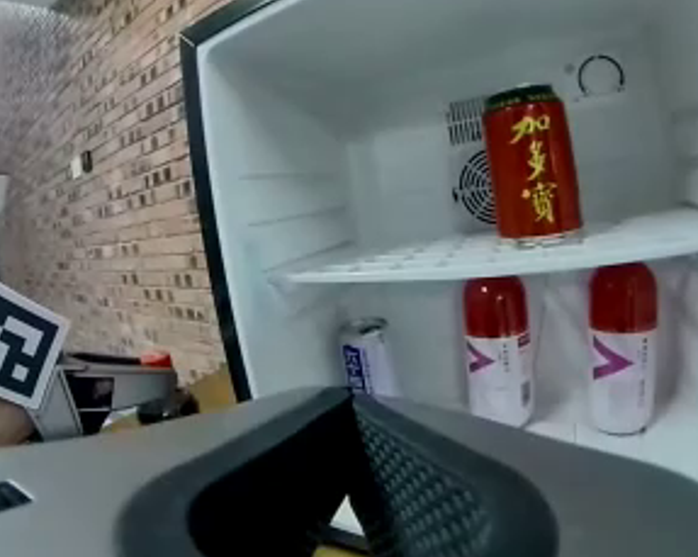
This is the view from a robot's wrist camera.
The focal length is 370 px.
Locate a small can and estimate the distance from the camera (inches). (366,358), 14in
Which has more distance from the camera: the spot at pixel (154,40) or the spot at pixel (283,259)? spot at pixel (154,40)
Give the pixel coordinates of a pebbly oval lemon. Not in view
